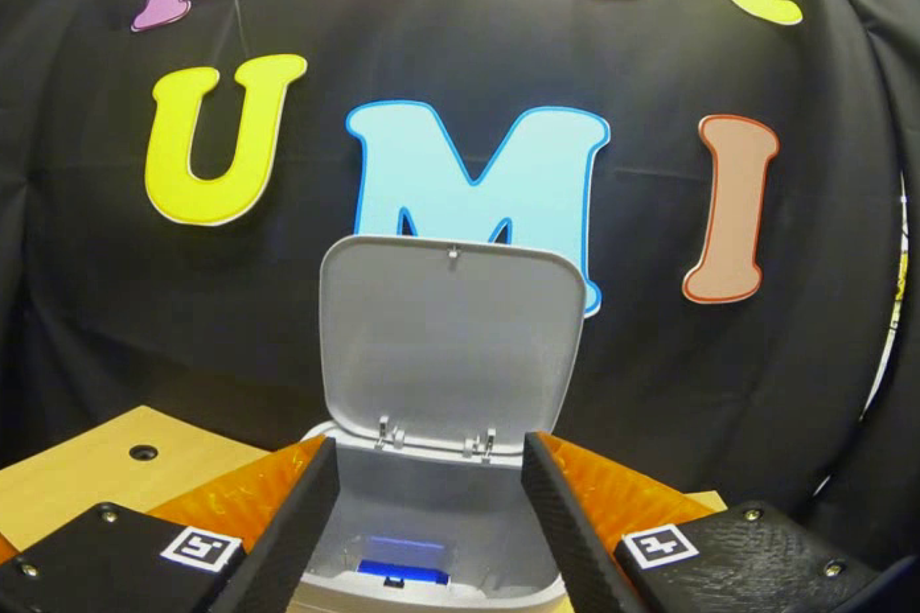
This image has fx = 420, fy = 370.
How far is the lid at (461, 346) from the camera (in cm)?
31.6
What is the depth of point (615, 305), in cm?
51.5
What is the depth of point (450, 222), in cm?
51.1
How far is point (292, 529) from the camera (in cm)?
8.9
